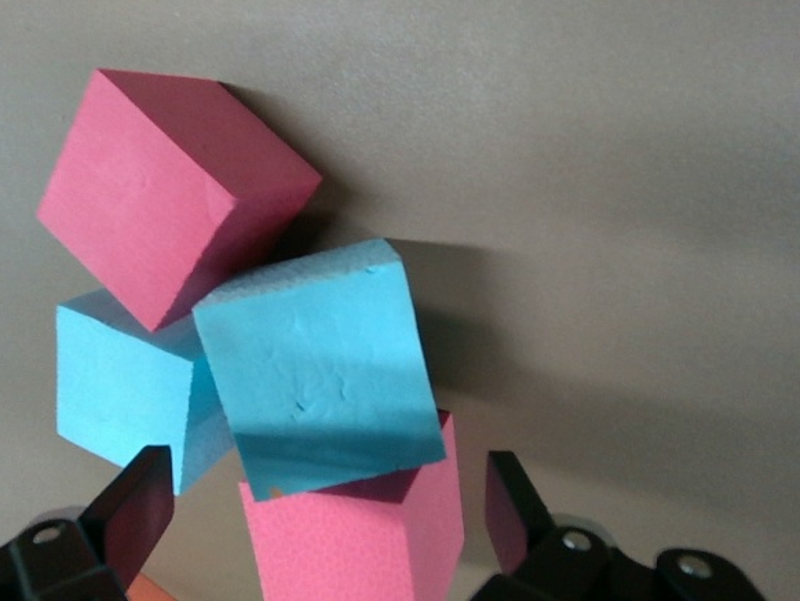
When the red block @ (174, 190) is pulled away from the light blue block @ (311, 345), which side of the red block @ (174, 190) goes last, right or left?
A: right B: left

A

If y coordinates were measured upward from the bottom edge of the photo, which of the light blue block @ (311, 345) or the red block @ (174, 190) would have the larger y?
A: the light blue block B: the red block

B

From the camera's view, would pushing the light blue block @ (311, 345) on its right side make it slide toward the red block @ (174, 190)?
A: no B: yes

B

